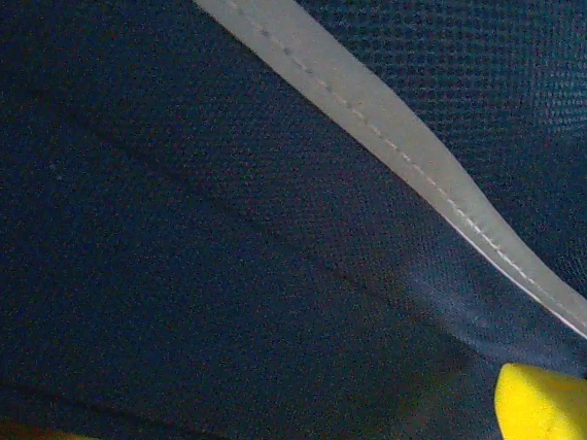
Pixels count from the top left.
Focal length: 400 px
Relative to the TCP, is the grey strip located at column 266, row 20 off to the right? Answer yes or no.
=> No.
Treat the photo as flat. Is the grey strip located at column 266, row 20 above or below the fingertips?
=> Above.
